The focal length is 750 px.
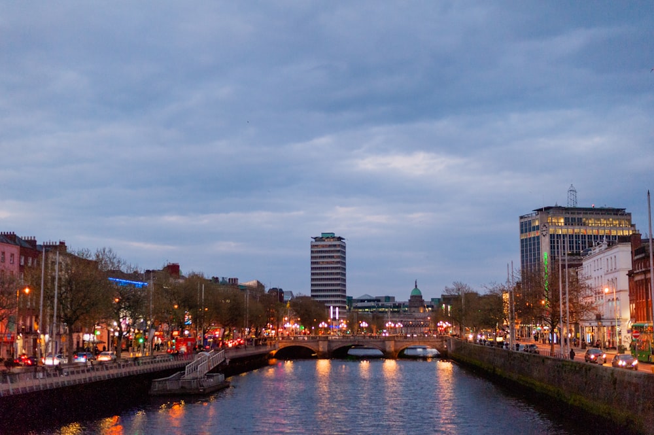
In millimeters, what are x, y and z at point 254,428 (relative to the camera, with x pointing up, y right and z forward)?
(-15414, -5321, 54562)

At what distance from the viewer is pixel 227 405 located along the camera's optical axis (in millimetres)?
68625

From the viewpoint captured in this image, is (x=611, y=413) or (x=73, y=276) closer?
(x=611, y=413)

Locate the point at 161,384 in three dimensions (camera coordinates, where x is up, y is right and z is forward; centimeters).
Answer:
(-1719, -1702, 7706)

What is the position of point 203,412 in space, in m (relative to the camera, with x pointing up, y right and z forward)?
(-16.65, -10.53, 63.88)

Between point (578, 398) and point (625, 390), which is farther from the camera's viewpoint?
point (578, 398)

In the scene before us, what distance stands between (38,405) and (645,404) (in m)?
39.5

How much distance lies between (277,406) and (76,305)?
82.6ft

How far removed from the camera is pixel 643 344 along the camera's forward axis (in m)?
76.6

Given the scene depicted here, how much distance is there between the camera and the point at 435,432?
53406 mm

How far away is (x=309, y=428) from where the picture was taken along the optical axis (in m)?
55.2

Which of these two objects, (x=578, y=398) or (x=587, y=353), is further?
(x=587, y=353)

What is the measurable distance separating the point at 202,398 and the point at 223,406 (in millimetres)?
6895

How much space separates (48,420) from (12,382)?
13.9 feet

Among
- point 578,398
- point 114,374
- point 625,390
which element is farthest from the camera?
point 114,374

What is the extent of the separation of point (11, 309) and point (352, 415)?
38.9 m

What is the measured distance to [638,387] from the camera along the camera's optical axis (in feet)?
146

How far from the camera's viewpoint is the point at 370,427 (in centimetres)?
5578

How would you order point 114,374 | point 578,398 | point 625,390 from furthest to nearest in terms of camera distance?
point 114,374 > point 578,398 > point 625,390

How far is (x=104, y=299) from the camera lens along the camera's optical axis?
261 feet

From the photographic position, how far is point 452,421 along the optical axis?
58438 mm

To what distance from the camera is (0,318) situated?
241 feet

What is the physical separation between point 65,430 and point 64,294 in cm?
3014
